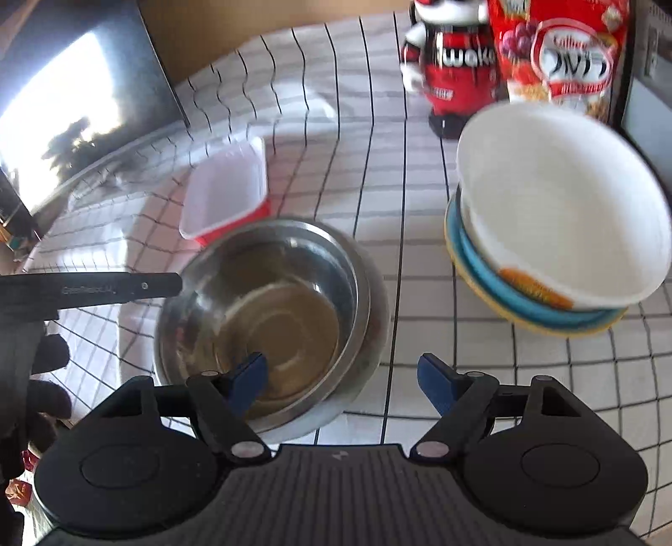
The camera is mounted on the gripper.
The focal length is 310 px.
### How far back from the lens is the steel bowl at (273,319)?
26.7 cm

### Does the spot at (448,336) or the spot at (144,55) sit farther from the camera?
the spot at (144,55)

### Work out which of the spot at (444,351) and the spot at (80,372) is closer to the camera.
the spot at (444,351)

